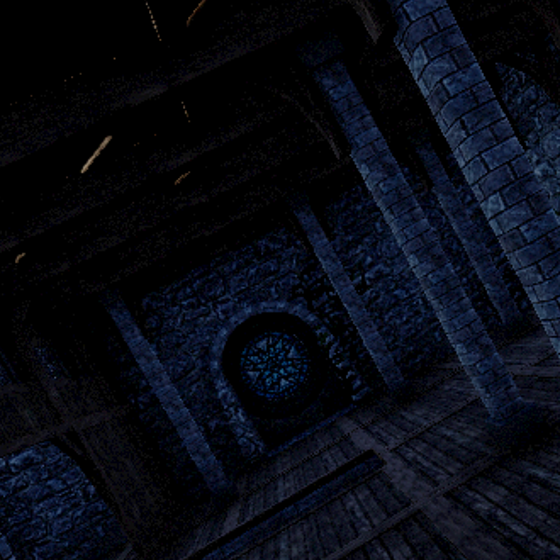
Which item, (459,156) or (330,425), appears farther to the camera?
(330,425)

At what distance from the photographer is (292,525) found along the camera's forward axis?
26.2 feet

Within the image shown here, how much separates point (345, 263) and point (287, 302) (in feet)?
6.51

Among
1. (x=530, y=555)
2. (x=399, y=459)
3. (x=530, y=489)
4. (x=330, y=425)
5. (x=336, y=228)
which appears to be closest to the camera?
(x=530, y=555)

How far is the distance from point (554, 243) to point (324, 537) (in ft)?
16.0

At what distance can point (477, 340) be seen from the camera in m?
6.25

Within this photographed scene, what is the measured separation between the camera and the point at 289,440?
1550cm

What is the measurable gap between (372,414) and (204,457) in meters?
4.02

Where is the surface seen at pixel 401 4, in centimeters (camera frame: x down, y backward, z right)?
(-200, -417, 92)

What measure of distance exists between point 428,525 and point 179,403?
7.68 meters

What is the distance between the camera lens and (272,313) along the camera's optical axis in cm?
1545

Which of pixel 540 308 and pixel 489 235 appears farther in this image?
pixel 489 235

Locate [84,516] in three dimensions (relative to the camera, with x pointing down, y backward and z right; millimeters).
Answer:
(6265, -14414, -5055)

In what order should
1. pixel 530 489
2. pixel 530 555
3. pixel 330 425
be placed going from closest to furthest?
pixel 530 555 < pixel 530 489 < pixel 330 425

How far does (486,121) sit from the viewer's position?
404 cm

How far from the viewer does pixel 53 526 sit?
14371mm

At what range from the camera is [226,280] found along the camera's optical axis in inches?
603

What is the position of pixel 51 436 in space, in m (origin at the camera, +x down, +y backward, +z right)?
(2.67, -9.41, -3.74)

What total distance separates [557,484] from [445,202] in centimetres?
906

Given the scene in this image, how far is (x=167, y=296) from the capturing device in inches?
601

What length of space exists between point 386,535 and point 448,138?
4.29m

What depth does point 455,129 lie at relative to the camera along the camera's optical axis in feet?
13.6
